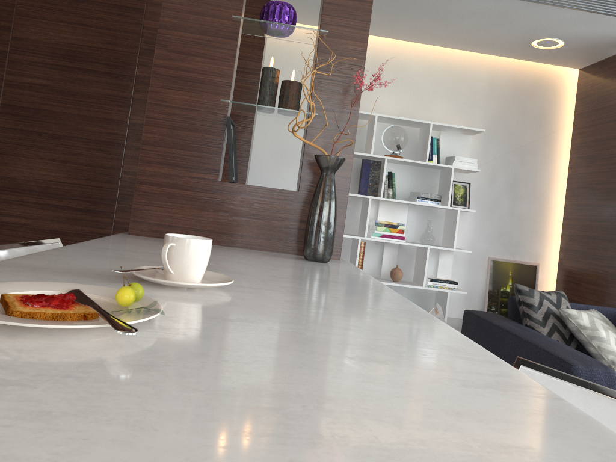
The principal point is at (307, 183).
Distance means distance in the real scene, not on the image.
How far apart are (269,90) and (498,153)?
3687mm

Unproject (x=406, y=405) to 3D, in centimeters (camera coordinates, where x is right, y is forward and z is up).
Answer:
(9, 48, -20)

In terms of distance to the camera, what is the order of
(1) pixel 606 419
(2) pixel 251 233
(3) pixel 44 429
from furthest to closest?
1. (2) pixel 251 233
2. (1) pixel 606 419
3. (3) pixel 44 429

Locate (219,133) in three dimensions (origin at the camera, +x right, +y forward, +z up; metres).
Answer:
(-0.30, 1.82, 0.17)

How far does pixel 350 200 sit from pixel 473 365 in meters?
4.22

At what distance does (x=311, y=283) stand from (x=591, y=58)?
447cm

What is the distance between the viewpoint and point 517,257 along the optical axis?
5.00m

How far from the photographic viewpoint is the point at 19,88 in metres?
2.96

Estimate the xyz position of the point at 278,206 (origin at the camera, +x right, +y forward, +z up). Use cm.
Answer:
(-10, 183, -8)

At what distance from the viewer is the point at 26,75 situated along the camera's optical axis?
2.97 meters

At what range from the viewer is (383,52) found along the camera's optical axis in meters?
4.94

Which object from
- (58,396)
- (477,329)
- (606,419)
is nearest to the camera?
(58,396)

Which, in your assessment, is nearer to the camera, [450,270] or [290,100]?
[290,100]

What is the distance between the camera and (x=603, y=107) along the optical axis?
4.56m

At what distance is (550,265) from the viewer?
5028mm

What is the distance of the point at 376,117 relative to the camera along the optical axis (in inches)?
181

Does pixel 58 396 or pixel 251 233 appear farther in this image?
pixel 251 233

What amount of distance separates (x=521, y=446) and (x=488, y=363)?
260 mm

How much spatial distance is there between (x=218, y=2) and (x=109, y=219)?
1627 mm

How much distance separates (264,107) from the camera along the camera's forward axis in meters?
1.83

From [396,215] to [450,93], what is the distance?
4.12 feet

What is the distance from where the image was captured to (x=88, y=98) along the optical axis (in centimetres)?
299

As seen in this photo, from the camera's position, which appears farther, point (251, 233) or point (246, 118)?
point (246, 118)
